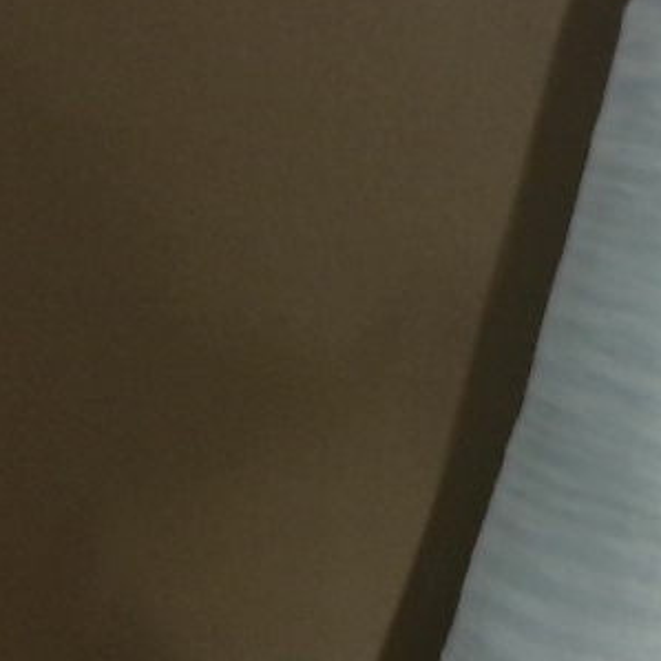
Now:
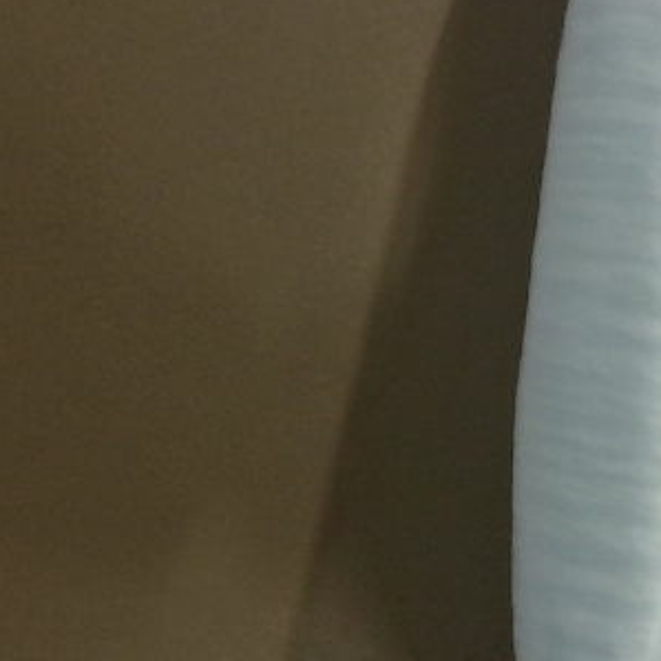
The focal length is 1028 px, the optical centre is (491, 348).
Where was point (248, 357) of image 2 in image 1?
[329, 432]
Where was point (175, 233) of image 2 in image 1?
[253, 294]
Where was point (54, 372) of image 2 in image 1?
[114, 450]
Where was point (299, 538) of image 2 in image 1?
[380, 634]
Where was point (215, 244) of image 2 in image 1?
[296, 306]
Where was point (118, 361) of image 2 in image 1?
[185, 438]
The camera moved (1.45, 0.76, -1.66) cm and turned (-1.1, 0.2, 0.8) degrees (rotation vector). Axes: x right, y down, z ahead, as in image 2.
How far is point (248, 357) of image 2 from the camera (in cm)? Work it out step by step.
Same point in image 1: (329, 432)
Lens distortion: small
Corrected for the turn = (329, 432) rotated by (1.1, -0.2, -0.8) degrees = (327, 414)
Shift in x = 327 − 248 = 79 px
Pixels from centre = 327 − 491 = -164 px
Depth = (focal length × move right − pixels from centre × move ahead) / shift = (1028 × 1.45 − (-164) × (-1.66)) / 79 = (1490.6 − 272.24) / 79 = 1218.36 / 79 = 15.4 cm
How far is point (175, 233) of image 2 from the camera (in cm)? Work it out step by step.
Same point in image 1: (253, 294)
Lens distortion: small
Corrected for the turn = (253, 294) rotated by (1.1, -0.2, -0.8) degrees = (248, 277)
Shift in x = 248 − 175 = 73 px
Pixels from centre = 248 − 491 = -243 px
Depth = (focal length × move right − pixels from centre × move ahead) / shift = (1028 × 1.45 − (-243) × (-1.66)) / 73 = (1490.6 − 403.38) / 73 = 1087.22 / 73 = 14.9 cm
